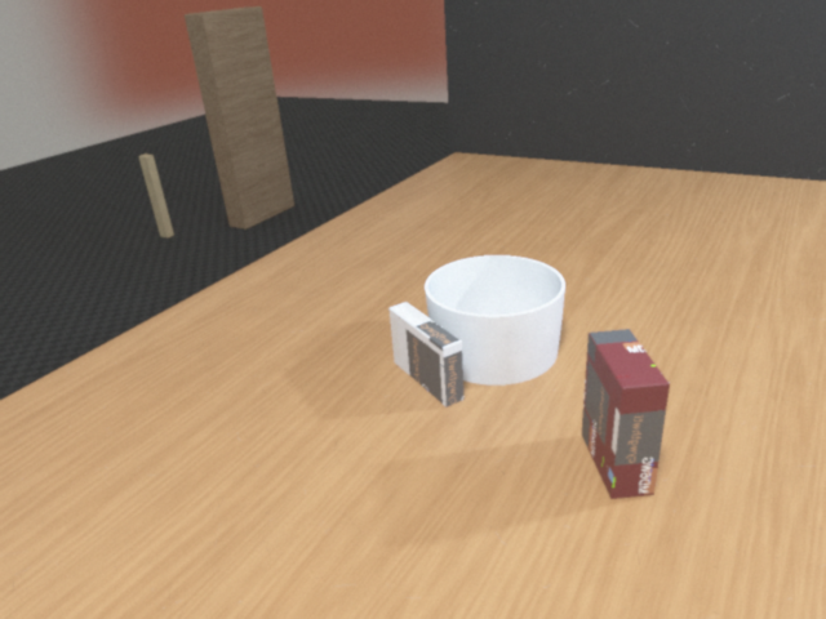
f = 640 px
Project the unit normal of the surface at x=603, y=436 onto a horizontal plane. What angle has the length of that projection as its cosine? 0°
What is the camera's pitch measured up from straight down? 62°
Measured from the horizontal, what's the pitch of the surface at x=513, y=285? 87°
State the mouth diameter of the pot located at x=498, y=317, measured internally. 11.6 centimeters
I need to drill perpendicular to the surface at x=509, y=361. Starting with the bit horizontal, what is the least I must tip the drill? 4°
